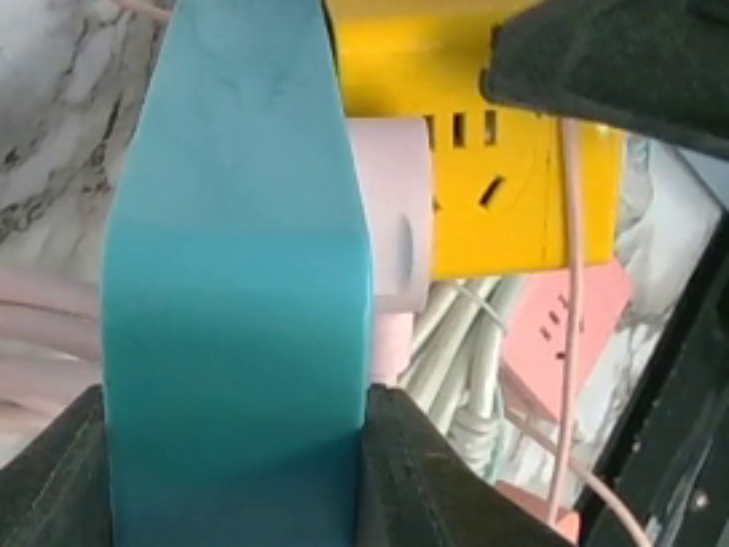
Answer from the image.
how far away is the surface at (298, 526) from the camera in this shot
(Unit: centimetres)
Roughly 12.9 centimetres from the viewpoint.
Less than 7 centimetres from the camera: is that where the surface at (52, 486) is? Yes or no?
no
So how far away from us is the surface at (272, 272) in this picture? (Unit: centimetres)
The camera is 11.8 centimetres from the surface at (272, 272).
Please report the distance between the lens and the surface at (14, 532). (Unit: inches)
Its depth is about 3.5 inches.
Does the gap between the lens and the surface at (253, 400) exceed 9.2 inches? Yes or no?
no
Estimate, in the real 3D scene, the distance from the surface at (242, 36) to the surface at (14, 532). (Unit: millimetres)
My estimate is 117 millimetres.
